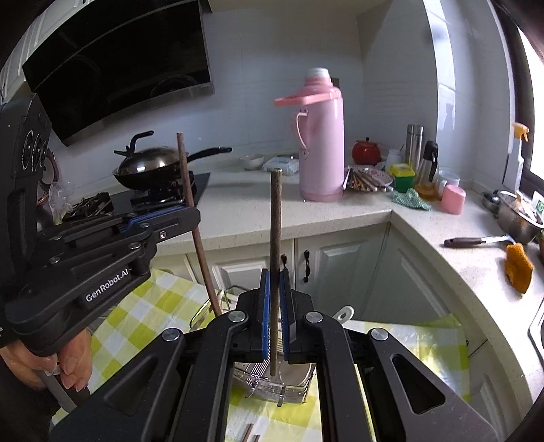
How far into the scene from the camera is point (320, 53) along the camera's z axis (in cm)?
74.1

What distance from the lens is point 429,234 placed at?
402 millimetres

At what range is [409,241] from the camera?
1.572 ft

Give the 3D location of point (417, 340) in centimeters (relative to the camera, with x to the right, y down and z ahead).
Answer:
(27.6, 22.4, 28.6)

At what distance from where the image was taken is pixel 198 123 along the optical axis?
863 millimetres

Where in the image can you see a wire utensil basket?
[297, 391]

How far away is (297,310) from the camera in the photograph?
0.086 metres

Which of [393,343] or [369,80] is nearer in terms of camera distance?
[393,343]

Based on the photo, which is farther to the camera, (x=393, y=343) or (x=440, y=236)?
(x=440, y=236)

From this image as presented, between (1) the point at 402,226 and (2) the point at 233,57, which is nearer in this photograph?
(1) the point at 402,226

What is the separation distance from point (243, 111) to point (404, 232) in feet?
2.717

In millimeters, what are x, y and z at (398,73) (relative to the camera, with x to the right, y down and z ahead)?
(498, -600, 557)

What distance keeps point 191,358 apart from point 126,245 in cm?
6.4

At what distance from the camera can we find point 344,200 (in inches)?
22.90

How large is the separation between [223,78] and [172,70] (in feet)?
0.842

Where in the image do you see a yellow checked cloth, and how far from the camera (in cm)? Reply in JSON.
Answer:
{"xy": [149, 305], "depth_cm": 41.8}

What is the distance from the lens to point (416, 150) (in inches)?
21.92

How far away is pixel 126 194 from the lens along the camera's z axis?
0.826 m

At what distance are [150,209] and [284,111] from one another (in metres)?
0.724
